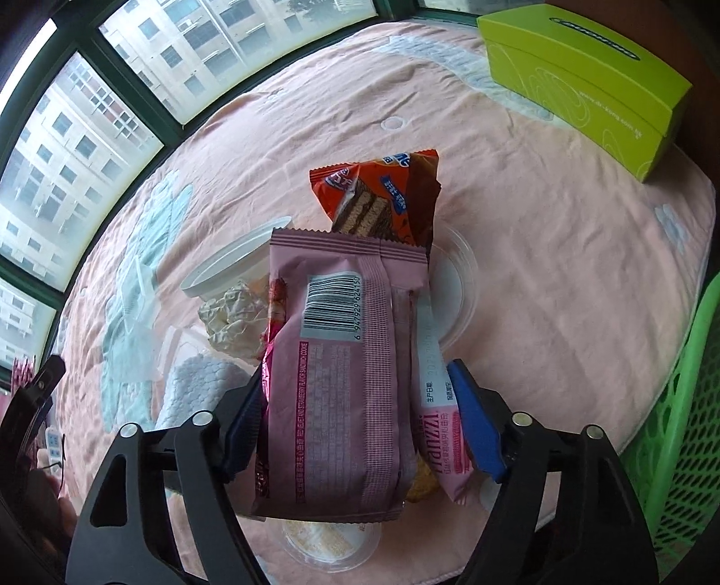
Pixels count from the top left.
From the camera's viewpoint, is the spot at (558, 155) closer in than the spot at (394, 468)? Write 1 for yes and 0 for no.

0

Compare the spot at (325, 491) with the spot at (166, 321): which one is closer to the camera? Answer in a sentence.

For the spot at (325, 491) versus the spot at (166, 321), closer to the camera is the spot at (325, 491).

whether the spot at (577, 294) is farther from the viewer than the spot at (519, 124)
Write 1 for yes and 0 for no.

0

Distance from the spot at (519, 124) to the spot at (394, 468)? Use cm. Answer in a sentence.

The direct distance between the spot at (394, 468) and the spot at (519, 124) works out to 27.3 cm.

